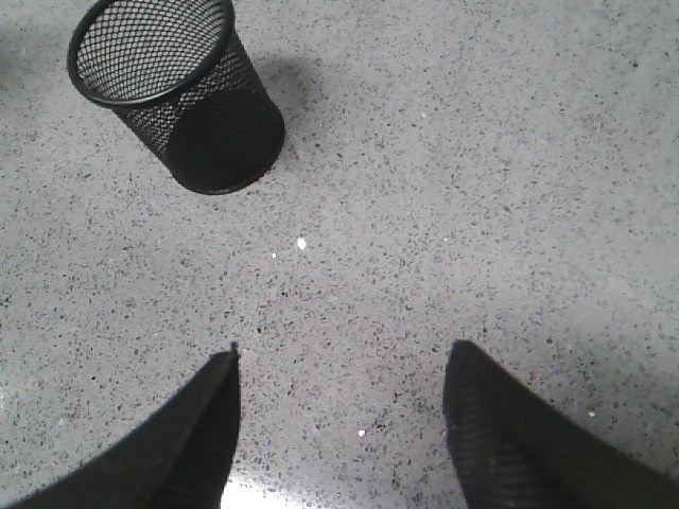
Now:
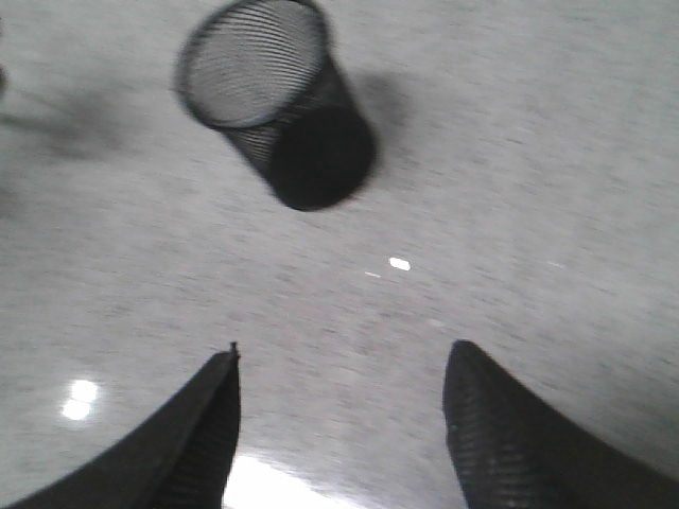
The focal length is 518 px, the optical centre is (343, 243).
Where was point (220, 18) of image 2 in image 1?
out of view
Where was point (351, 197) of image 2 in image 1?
[254, 180]
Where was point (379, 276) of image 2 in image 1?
[279, 256]
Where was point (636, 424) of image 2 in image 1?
hidden
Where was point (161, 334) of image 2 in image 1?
[48, 323]
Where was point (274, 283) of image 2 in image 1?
[172, 267]
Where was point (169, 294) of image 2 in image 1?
[59, 280]
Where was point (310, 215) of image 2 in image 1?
[210, 198]
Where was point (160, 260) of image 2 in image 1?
[51, 245]
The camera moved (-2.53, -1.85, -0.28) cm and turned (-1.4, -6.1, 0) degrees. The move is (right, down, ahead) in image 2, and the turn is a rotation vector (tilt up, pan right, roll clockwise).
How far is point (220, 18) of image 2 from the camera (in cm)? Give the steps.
Match in image 1: out of view, so can't triangulate
Estimated depth ≈ 29.2 cm
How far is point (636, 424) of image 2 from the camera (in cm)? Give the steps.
Match in image 1: hidden, so can't triangulate
Estimated depth ≈ 23.5 cm
